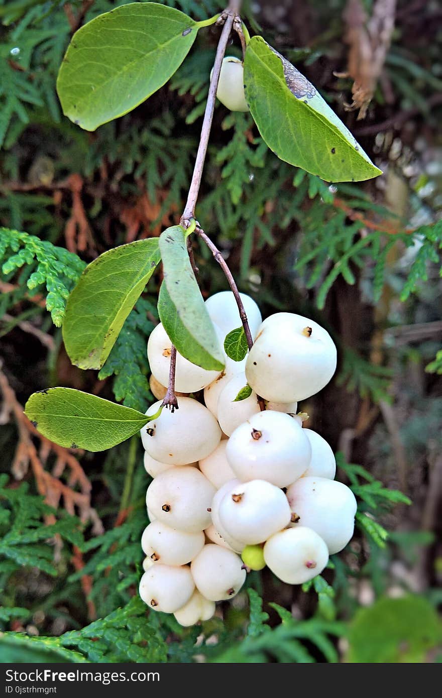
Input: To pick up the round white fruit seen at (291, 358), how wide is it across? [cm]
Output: 1.3 centimeters
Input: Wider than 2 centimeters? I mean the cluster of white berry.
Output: yes
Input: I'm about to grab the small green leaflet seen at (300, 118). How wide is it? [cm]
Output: 1.1 centimeters
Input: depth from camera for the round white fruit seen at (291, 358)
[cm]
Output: 11.5 centimeters
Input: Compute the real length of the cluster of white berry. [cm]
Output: 4.4 centimeters
